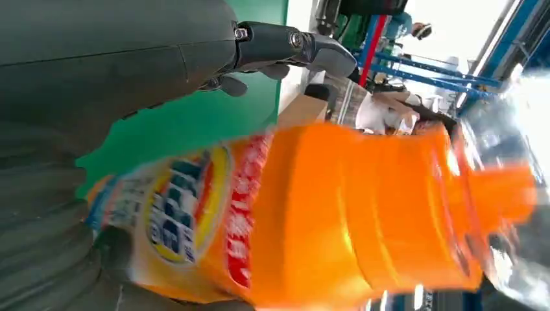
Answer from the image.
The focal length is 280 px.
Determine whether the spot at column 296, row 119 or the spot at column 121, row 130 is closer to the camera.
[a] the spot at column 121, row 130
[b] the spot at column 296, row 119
a
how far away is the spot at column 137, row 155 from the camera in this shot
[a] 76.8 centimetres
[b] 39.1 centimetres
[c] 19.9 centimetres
b
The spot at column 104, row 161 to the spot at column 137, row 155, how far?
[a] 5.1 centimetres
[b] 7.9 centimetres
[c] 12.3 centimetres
a
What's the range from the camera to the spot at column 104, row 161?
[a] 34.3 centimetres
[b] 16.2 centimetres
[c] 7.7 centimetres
a
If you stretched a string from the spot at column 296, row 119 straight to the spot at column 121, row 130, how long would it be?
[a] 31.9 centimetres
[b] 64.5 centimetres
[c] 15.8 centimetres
b
